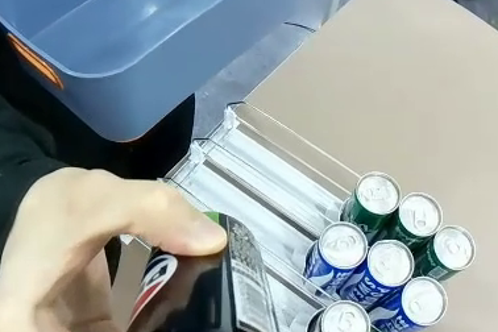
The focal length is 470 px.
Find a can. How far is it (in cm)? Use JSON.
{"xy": [339, 250], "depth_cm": 47.7}
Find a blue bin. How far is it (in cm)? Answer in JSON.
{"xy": [133, 8], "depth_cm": 47.4}
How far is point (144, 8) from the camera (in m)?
0.48
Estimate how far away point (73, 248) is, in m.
0.20
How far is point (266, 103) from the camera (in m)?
0.72
